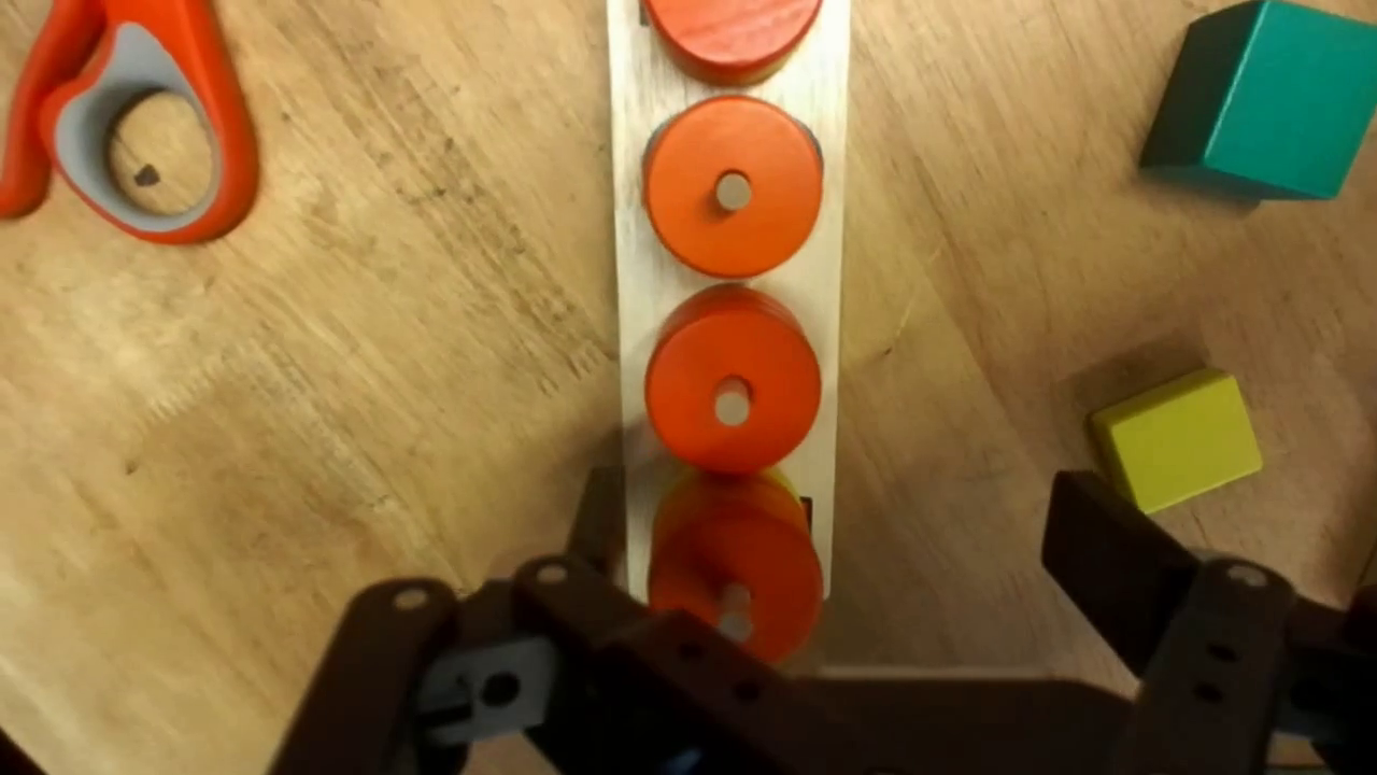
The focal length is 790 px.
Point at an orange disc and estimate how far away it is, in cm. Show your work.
Pixel: (734, 163)
Edges: (733, 96), (733, 278)
Size in pixels = 278 - 96 = 182 px
Physical size ≈ 3.5 cm
Distance = focal length · physical size / size in pixels = 790 · 3.5 / 182 = 15.2 cm
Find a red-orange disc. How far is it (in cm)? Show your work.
Pixel: (728, 541)
Edges: (657, 516), (821, 593)
Size in pixels = √((821 - 657)² + (593 - 516)²) = 181 px
Physical size ≈ 3.9 cm
Distance = focal length · physical size / size in pixels = 790 · 3.9 / 181 = 17.0 cm
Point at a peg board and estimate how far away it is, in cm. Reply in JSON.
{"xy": [652, 89], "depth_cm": 17.4}
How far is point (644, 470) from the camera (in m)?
0.20
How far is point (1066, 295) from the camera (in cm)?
19.6
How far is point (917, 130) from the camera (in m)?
0.19
